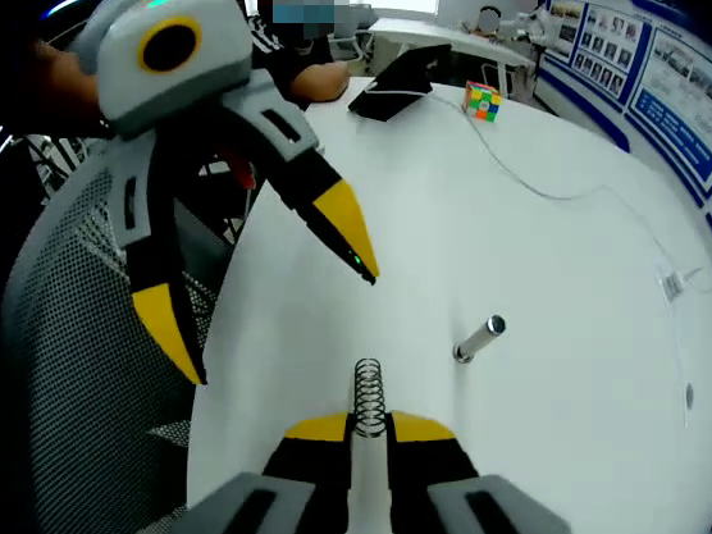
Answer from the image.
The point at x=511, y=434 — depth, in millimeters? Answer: about 141 mm
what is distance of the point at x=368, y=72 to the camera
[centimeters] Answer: about 257.0 cm
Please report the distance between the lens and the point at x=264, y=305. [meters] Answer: about 0.203 m
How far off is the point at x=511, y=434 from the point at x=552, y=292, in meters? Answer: about 0.136 m
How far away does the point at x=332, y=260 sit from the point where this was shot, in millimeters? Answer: about 225 mm
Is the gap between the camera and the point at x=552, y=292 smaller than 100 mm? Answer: no
